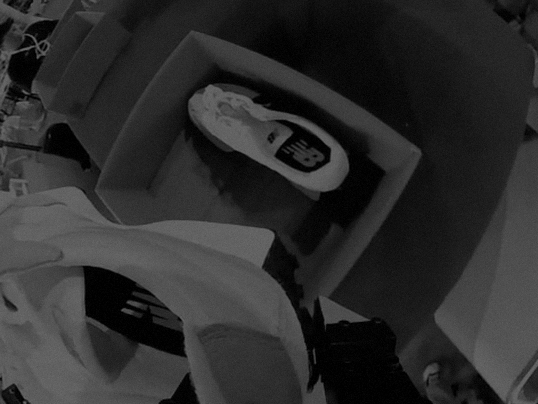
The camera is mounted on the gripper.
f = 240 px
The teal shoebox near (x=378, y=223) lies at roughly 9.2 inches from the camera.
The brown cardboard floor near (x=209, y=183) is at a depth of 16.7 inches.
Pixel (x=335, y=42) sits 15.1 inches from the camera.
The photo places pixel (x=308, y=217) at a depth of 15.1 inches.
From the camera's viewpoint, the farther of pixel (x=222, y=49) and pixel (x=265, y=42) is pixel (x=265, y=42).
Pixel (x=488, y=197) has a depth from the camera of 12.4 inches.
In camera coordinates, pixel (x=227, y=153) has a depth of 16.4 inches.
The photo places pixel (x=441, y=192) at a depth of 13.4 inches.
